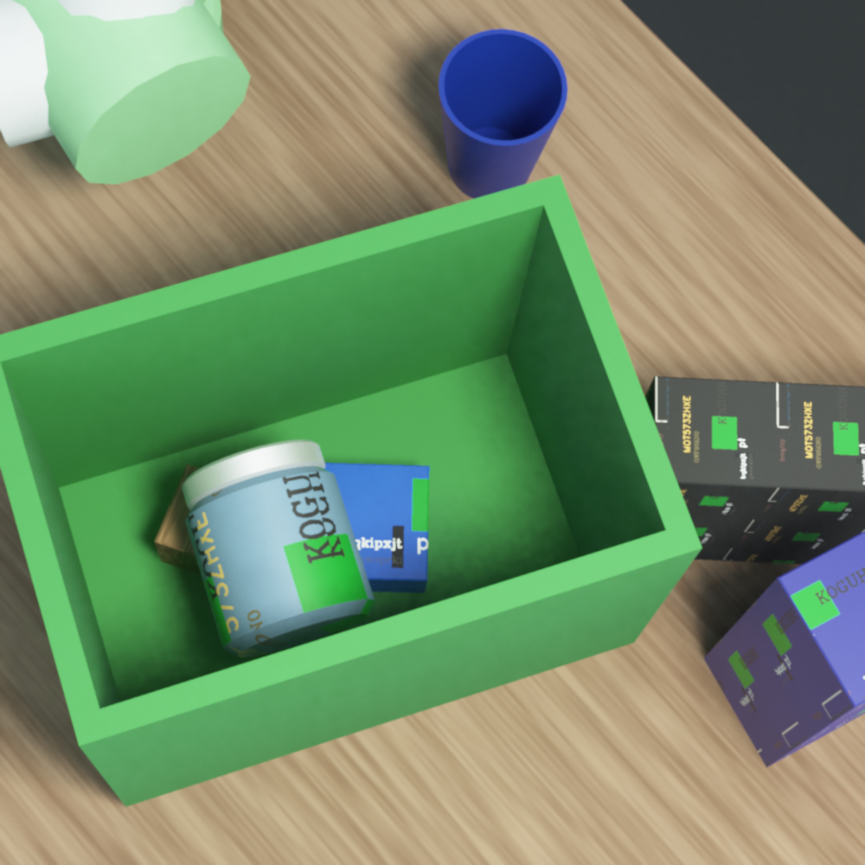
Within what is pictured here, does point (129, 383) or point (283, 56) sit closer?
point (129, 383)

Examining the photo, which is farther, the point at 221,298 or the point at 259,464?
the point at 259,464

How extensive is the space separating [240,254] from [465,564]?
23.3cm

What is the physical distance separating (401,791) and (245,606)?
165 millimetres

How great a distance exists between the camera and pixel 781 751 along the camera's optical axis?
1.09 m

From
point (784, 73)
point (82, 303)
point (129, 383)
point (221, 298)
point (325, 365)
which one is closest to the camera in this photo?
point (221, 298)

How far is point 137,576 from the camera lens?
1.15 meters

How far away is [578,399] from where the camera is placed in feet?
3.43

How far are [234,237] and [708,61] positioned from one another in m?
0.70

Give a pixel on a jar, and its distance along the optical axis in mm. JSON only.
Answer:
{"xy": [275, 548], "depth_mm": 1025}

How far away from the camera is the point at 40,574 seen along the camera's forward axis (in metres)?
0.92

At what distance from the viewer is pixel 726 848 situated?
3.675 feet

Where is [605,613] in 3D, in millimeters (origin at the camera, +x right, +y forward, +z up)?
(88, 1027, -92)

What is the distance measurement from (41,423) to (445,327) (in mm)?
227

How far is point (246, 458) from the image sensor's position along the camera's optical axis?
1038mm

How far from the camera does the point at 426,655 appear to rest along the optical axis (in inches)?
38.28

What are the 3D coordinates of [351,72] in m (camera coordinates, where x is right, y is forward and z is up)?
(-0.050, 1.253, 0.224)

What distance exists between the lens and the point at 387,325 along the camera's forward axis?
3.553 ft
